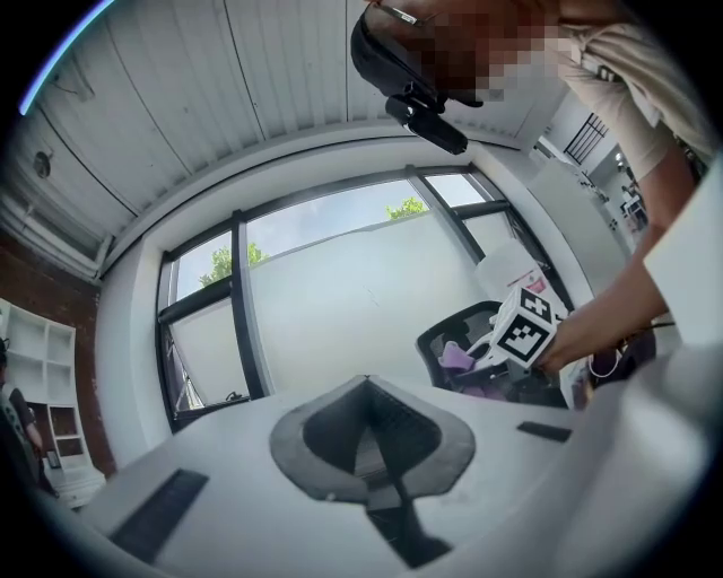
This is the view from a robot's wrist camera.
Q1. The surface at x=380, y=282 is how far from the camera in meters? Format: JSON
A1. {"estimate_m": 1.14}

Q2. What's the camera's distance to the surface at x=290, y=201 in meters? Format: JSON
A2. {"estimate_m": 1.32}

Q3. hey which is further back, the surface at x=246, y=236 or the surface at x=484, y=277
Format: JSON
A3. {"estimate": "surface at x=246, y=236"}

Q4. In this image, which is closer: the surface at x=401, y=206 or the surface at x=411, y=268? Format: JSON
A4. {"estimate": "surface at x=411, y=268"}

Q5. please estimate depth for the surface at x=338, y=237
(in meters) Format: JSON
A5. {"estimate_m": 1.23}

